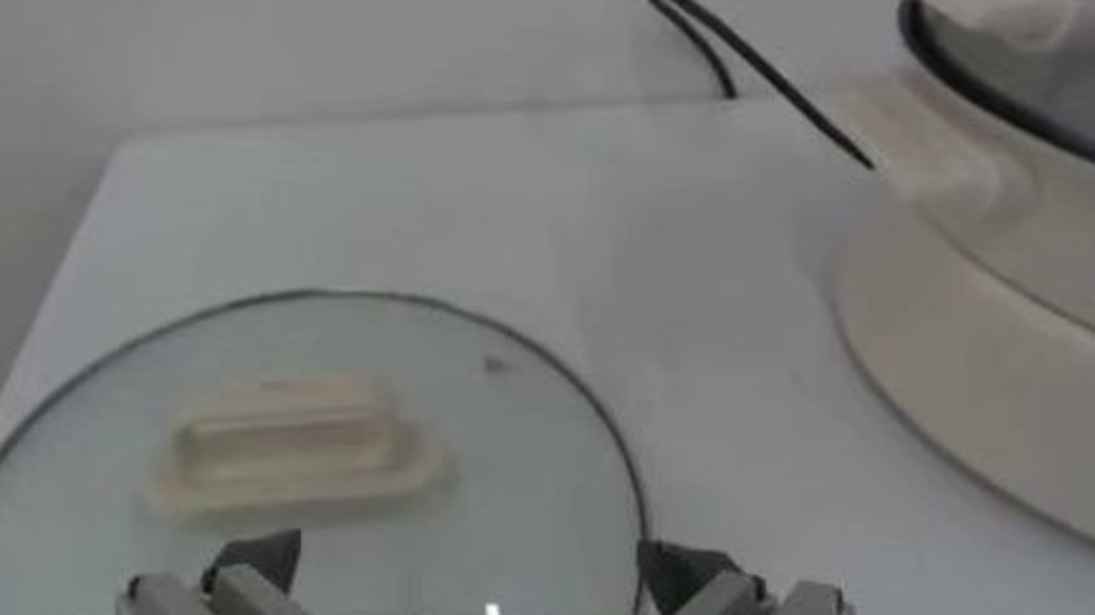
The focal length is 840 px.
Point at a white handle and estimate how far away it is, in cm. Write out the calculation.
Location: (292, 444)
Edges: (161, 455), (428, 428)
Span in pixels = √((428 − 161)² + (455 − 428)²) = 268 px
Physical span ≈ 10.0 cm
Depth = focal length × physical span / span in pixels = 840 × 10.0 / 268 = 31.3 cm
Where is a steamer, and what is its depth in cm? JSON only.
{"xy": [1081, 112], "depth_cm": 26.5}
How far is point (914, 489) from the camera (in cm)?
34.7
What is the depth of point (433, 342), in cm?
41.2
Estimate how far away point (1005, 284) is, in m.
0.310
